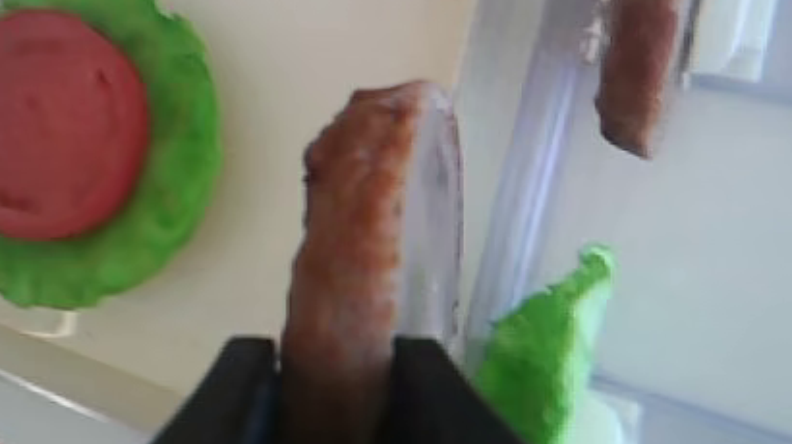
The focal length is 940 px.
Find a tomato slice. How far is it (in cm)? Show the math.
Position in the image: (43, 103)
Edges: (44, 10), (44, 240)
Size in pixels = 240 - 10 = 230 px
Real size ≈ 8.0 cm
Distance from the camera = focal length × real size / size in pixels = 940 × 8.0 / 230 = 32.7 cm
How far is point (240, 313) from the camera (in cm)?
33.6
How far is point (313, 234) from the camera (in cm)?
11.6
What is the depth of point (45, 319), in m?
0.364
